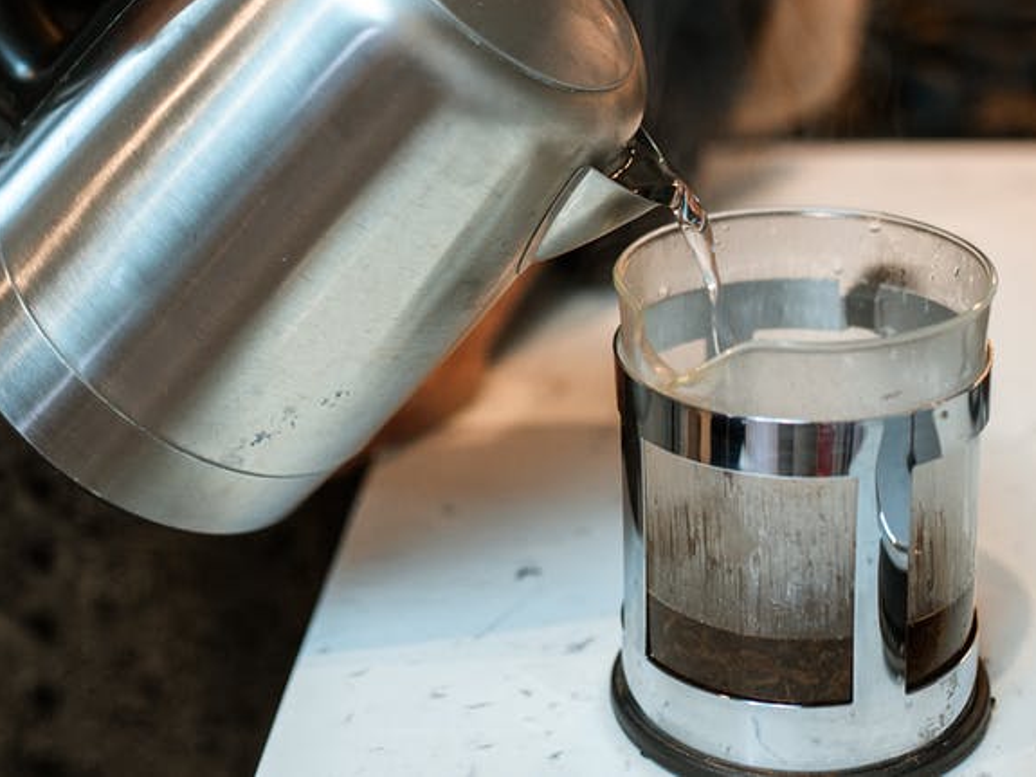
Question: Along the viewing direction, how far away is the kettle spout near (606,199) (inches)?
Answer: ~33.6 in

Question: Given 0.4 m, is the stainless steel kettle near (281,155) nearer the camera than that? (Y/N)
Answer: N

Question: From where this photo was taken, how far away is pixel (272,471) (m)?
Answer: ~0.888 m

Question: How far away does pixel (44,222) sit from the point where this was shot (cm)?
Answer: ~86.2 cm

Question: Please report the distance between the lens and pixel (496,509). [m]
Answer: ~1.034 m

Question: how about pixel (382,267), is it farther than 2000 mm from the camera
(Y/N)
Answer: N

